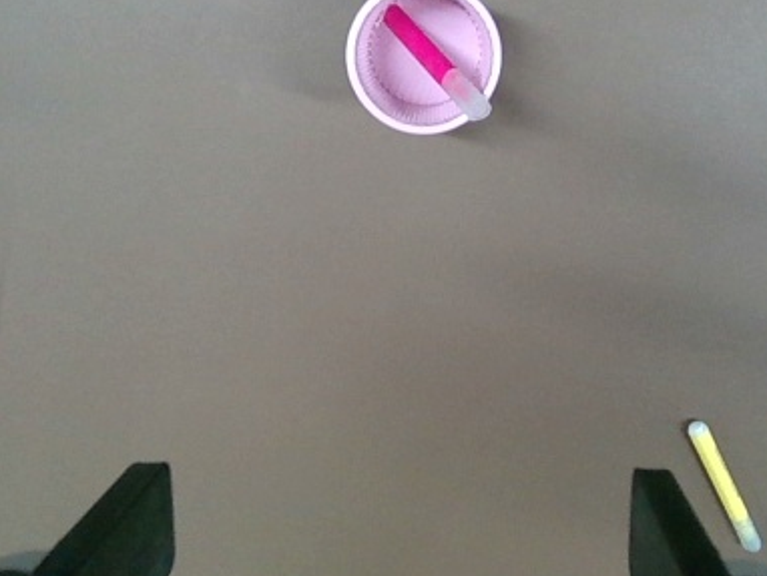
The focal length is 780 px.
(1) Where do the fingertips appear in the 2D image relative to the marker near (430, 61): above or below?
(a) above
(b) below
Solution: b
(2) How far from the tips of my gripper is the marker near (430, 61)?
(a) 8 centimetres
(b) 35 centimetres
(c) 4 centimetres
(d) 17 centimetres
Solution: b
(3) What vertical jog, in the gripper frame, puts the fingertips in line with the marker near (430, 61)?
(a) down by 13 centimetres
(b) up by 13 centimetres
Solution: b
